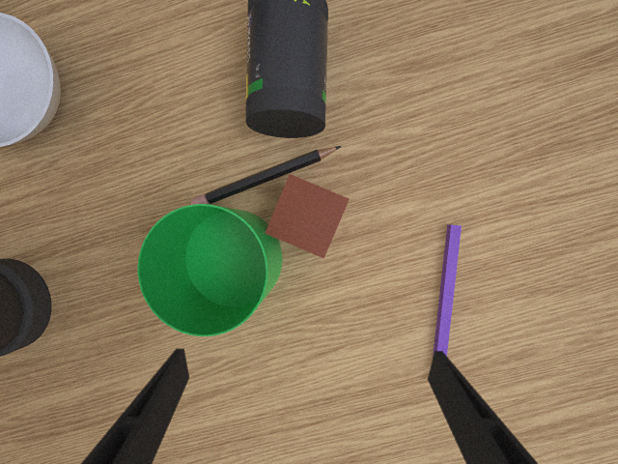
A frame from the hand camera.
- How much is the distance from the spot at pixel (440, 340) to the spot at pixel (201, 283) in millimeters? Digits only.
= 222
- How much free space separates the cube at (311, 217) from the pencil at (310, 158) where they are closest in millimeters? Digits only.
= 10
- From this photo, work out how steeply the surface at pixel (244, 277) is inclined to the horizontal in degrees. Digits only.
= 0
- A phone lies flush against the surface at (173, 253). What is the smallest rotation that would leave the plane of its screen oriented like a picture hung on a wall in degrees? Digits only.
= 0
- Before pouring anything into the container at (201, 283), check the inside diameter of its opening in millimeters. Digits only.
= 89
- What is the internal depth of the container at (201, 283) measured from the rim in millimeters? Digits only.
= 64
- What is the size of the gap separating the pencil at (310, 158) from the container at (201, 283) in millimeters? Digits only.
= 8
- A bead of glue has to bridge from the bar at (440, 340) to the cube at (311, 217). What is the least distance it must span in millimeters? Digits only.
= 93
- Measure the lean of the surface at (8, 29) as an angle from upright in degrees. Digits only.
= 33
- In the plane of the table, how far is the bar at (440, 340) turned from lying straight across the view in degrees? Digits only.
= 85
